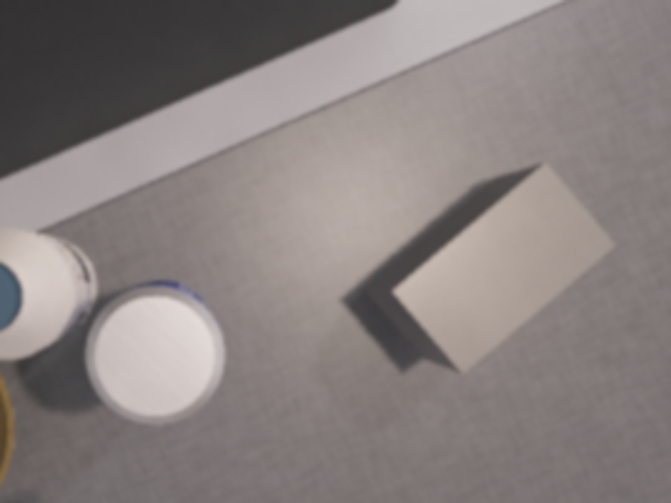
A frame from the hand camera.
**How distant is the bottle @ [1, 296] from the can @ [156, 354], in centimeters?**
6.2

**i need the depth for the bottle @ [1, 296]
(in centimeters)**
23.6

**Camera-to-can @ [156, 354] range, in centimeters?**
25.3

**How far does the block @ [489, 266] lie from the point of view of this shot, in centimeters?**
36.8

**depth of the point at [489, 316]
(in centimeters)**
36.7

